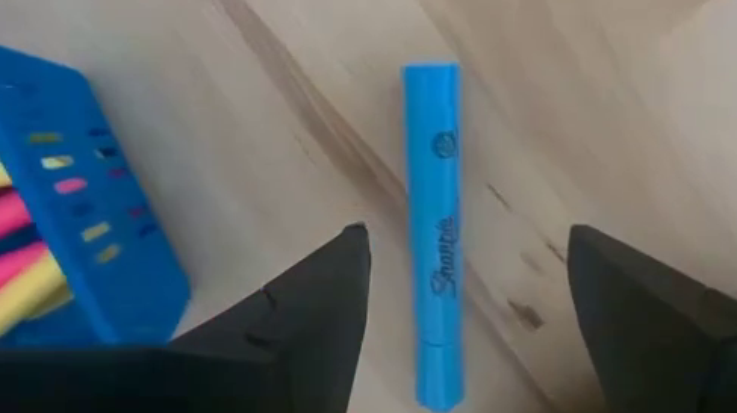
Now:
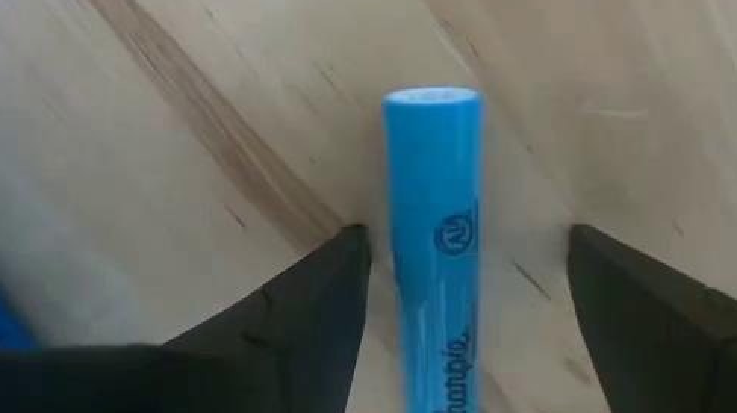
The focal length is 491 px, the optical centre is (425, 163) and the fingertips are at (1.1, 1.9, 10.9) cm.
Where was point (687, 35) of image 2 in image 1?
[587, 37]
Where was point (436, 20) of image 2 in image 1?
[436, 27]
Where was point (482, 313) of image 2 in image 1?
[463, 209]
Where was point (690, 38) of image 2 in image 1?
[589, 39]
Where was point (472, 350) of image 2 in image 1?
[456, 231]
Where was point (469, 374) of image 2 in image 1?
[455, 246]
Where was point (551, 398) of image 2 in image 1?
[512, 280]
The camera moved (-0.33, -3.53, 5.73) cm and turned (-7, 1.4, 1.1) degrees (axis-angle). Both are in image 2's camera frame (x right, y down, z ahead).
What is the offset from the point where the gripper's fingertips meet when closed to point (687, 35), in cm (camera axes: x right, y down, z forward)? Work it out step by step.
In image 1: (587, 37)
Lens distortion: small
With the camera's turn undone = (587, 37) rotated by (7, -1.4, -1.1) degrees = (577, -31)
Disparity in x = 577 - 687 = -110 px
Pixels from centre = 577 - 425 = 152 px
Depth = (focal length × move right - pixels from centre × move ahead) / disparity = (491 × (-0.33) - 152 × 5.73) / (-110) = (-162.03 - 870.96) / (-110) = -1032.99 / (-110) = 9.4 cm
Right of the camera = (x - centre x) × depth / focal length = (687 - 425) × 9.4 / 491 = 5.0 cm
Down from the camera = (y - centre y) × depth / focal length = (35 - 163) × 9.4 / 491 = -2.5 cm
From the fingertips = (right, down, depth) - fingertips = (5.0, -2.5, 9.4) - (1.1, 1.9, 10.9) = (3.9, -4.4, -1.5) cm
Between the fingers? no
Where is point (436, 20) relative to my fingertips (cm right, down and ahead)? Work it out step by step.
In image 1: (436, 27)
Lens distortion: small
With the camera's turn undone = (436, 27) rotated by (7, -1.4, -1.1) degrees = (421, -40)
Disparity in y = -40 - 20 = -60 px
Pixels from centre = -40 - 163 = -203 px
Depth = (focal length × move down - pixels from centre × move ahead) / disparity = (491 × (-3.53) - (-203) × 5.73) / (-60) = (-1733.23 - (-1163.19)) / (-60) = -570.04 / (-60) = 9.5 cm
Right of the camera = (x - centre x) × depth / focal length = (436 - 425) × 9.5 / 491 = 0.2 cm
Down from the camera = (y - centre y) × depth / focal length = (20 - 163) × 9.5 / 491 = -2.8 cm
From the fingertips = (right, down, depth) - fingertips = (0.2, -2.8, 9.5) - (1.1, 1.9, 10.9) = (-0.9, -4.7, -1.4) cm
Between the fingers? no
